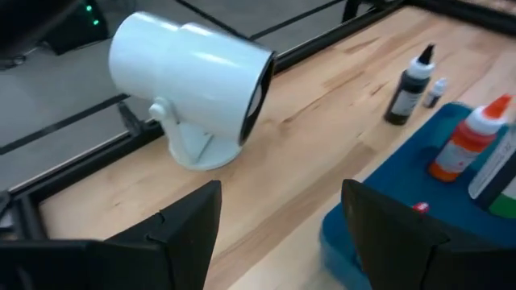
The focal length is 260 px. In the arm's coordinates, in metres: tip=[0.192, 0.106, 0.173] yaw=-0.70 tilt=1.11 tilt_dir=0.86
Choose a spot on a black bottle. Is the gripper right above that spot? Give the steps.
Black bottle: at (411, 76)
Spot straight below the gripper: below the image
Offset right in the image ≈ 0.183 m
Offset up in the image ≈ 0.230 m
Image right, in the arm's axes = (cos(yaw), sin(yaw)) = (cos(-0.70), sin(-0.70)) = (0.765, -0.644)
Image up, in the arm's axes = (-sin(yaw), cos(yaw)) = (0.644, 0.765)
Move = offset right × image right + offset up × image up = 0.183 × (0.765, -0.644) + 0.230 × (0.644, 0.765) = (0.288, 0.058) m
New position = tip + move = (0.192, 0.106) + (0.288, 0.058) = (0.480, 0.164) m
Distance to move = √(0.288² + 0.058²) = 0.294 m
Lined up (within 0.02 m)? 0.294 ≥ 0.02, so no
